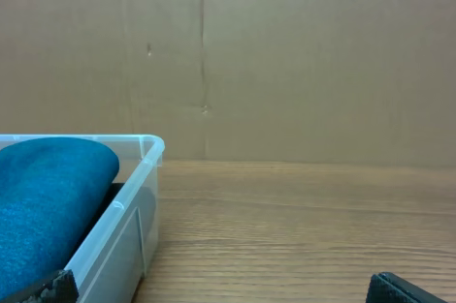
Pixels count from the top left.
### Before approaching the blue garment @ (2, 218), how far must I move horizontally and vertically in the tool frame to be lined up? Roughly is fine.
left by 6 inches and down by 2 inches

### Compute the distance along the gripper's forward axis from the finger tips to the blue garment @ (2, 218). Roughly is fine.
approximately 4 inches

